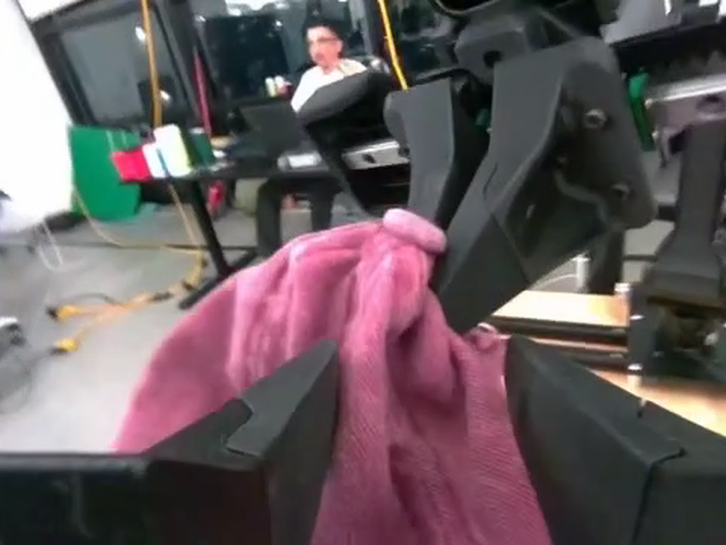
closer one? the point at (47, 21) / the point at (551, 96)
The point at (551, 96)
In terms of distance from the camera, does the point at (102, 342) exceed the point at (183, 59)? (yes/no)
No
Distance of the person at pixel (327, 56) from the lens?
3.02m
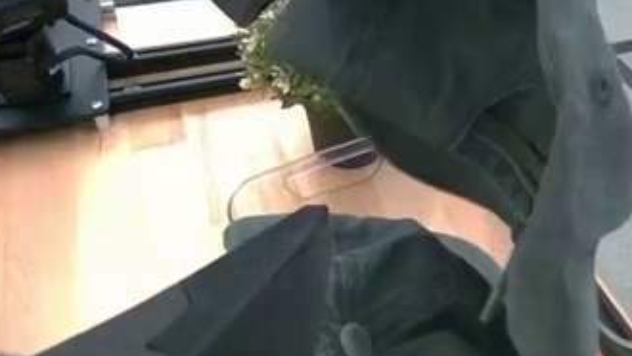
closer one? the point at (357, 268) / the point at (307, 87)
The point at (357, 268)
In terms of distance from the camera, does the point at (56, 127) exceed the point at (629, 54)? (yes/no)
No
Distance of the point at (20, 175) from the lens?
0.58m
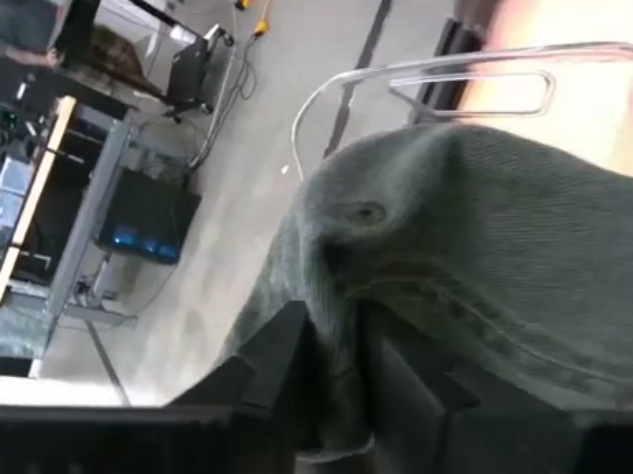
closer one? the point at (120, 38) / the point at (103, 157)
The point at (103, 157)
In terms of distance from the camera, does the point at (40, 237) exceed the point at (445, 55)? (yes/no)
Yes
Distance of the point at (129, 71) from the lens?
3.19m
